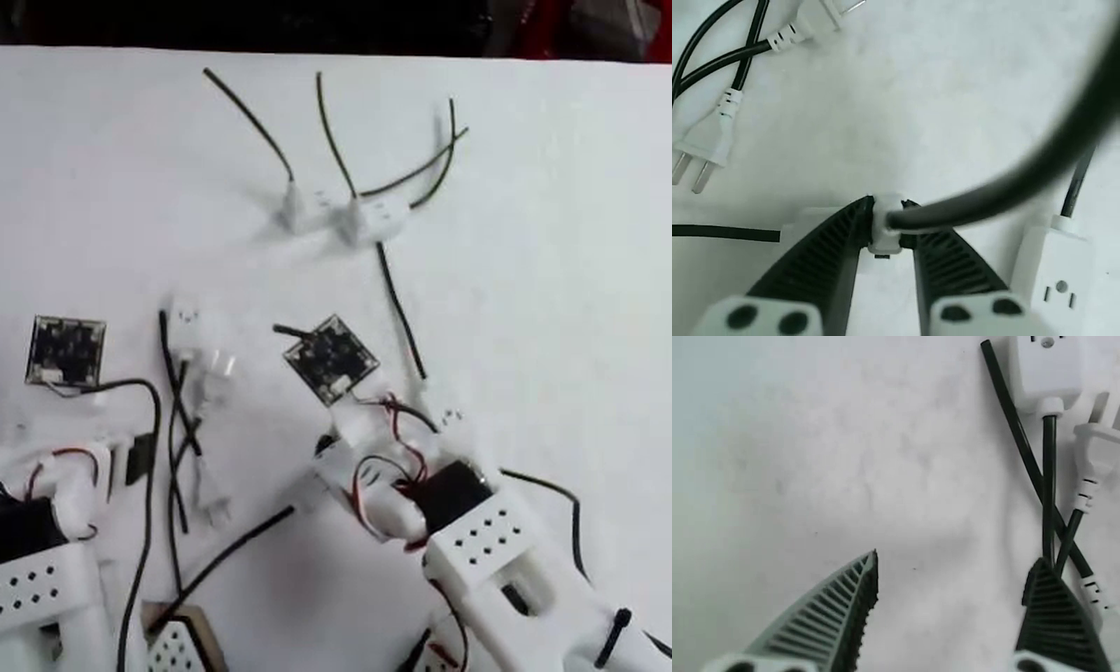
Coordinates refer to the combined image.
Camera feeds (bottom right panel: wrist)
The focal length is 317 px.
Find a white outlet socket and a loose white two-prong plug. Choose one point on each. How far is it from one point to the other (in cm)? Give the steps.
White outlet socket: pixel (1046, 367), depth ≈ 12.6 cm
Loose white two-prong plug: pixel (1095, 452), depth ≈ 13.0 cm
Gap across the image ≈ 3.9 cm
Depth gap = 13.0 − 12.6 = 0.4 cm
Distance = √(gap across the image² + depth gap²) = √(3.9² + 0.4²) = 3.9 cm
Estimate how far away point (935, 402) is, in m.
0.151
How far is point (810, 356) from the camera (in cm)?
16.3
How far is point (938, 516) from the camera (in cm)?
14.8
